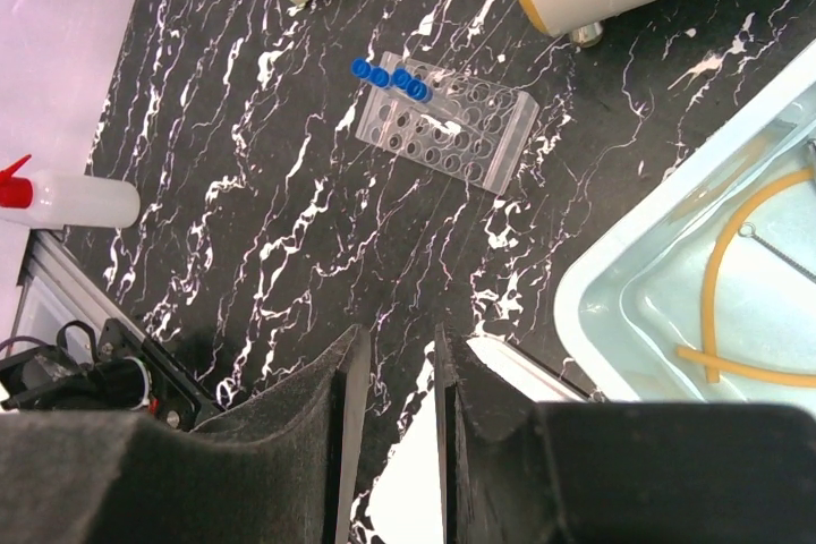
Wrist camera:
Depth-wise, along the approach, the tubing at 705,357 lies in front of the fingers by 0.081 m.
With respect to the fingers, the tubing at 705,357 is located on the right.
